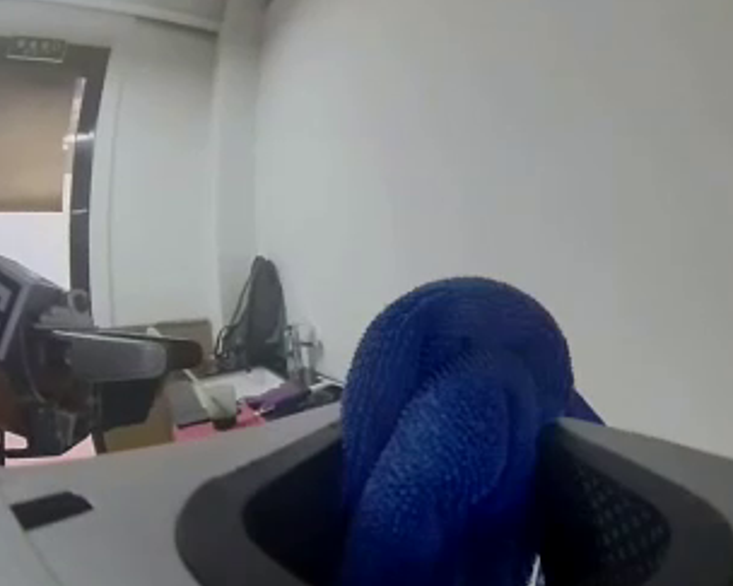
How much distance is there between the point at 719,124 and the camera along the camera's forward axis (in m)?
0.255

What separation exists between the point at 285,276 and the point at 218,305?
0.471 metres

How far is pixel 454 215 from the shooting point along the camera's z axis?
0.661 m

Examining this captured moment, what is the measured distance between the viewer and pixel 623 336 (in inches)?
15.80

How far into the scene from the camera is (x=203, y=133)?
185.0 cm

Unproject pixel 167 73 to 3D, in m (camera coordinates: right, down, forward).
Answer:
(-1.149, -1.113, 1.726)

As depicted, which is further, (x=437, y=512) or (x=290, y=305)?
(x=290, y=305)

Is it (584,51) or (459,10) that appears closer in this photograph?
(584,51)

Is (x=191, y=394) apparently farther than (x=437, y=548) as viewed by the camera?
Yes

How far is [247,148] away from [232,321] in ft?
2.626

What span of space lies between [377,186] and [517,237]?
0.427 metres

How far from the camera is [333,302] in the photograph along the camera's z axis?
112.9 cm

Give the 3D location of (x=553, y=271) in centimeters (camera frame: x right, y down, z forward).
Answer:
(27.1, -2.4, 48.7)

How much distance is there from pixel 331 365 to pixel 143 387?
3.176 feet

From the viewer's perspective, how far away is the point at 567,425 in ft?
0.275

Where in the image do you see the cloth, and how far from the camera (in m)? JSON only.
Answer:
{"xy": [437, 502], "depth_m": 0.076}

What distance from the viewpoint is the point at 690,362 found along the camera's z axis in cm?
32.6

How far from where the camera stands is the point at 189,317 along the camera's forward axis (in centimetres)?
186.7
